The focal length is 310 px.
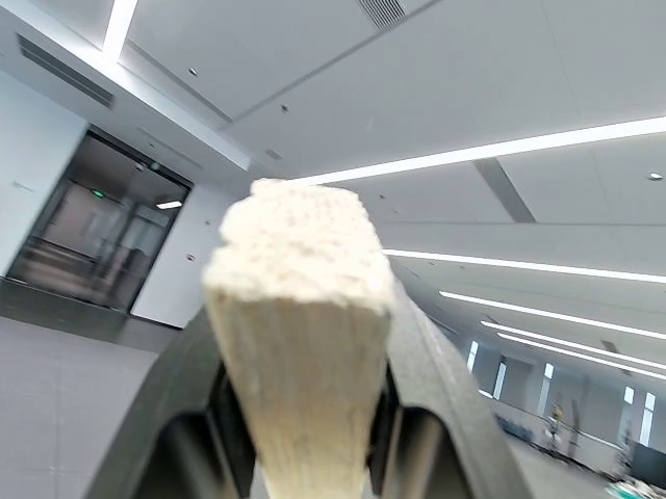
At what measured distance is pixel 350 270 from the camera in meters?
0.061

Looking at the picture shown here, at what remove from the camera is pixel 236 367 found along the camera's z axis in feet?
0.204

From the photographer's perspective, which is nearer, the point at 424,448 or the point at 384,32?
the point at 424,448

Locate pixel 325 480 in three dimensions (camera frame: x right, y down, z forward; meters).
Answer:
(0.000, 0.051, 0.073)

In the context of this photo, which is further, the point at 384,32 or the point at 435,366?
the point at 384,32

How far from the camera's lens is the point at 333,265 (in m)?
0.062

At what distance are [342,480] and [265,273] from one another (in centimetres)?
5.3

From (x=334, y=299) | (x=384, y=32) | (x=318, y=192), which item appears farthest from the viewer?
(x=384, y=32)

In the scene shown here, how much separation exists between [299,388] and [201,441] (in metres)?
0.021

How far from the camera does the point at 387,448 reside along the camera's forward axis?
0.065 meters

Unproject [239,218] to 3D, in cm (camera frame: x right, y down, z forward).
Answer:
(-1.9, -0.9, 6.9)

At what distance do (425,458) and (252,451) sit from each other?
0.037 meters

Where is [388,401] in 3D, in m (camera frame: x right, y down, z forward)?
(0.013, 0.029, 0.064)

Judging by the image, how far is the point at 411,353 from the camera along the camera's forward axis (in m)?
0.066

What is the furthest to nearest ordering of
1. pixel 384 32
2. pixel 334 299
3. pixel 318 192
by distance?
pixel 384 32
pixel 318 192
pixel 334 299

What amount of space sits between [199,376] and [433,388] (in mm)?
47

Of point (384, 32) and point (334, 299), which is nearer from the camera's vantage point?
point (334, 299)

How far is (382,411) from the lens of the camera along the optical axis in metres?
0.066

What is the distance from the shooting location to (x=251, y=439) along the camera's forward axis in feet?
0.229

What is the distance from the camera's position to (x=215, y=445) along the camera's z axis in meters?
0.062

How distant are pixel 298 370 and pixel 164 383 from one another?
0.087 ft

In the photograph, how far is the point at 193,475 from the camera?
6.1cm
